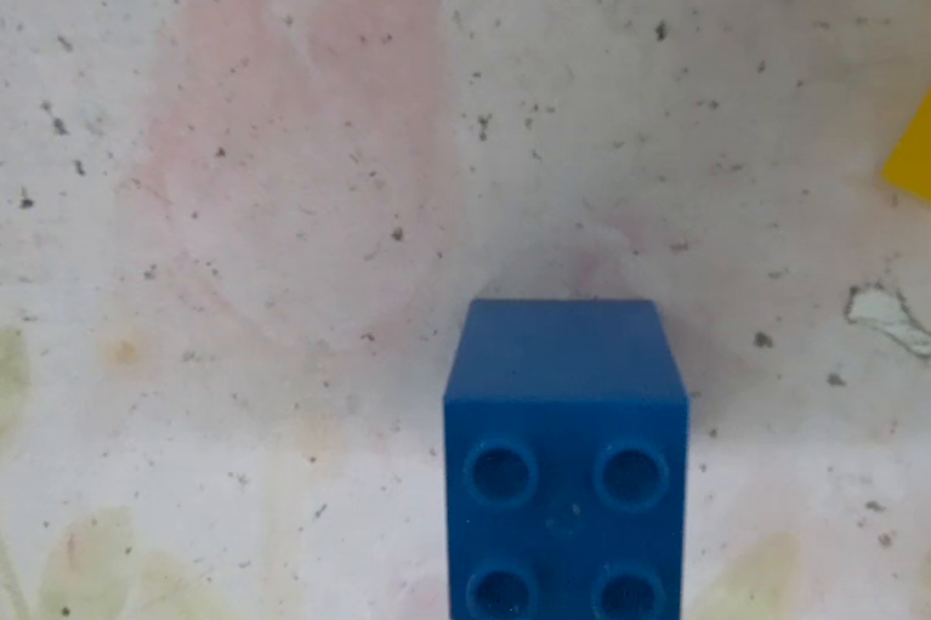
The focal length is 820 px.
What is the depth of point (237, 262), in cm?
14.3
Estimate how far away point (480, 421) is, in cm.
10.3
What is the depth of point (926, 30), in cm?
12.9
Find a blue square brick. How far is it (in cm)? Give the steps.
Position in the image: (568, 392)
Endpoints: (445, 463), (685, 465)
Size in pixels = sqrt((685 - 445)^2 + (465 - 463)^2) = 240 px
Actual size: about 3.0 cm
Depth = focal length * actual size / size in pixels = 820 * 3.0 / 240 = 10.2 cm
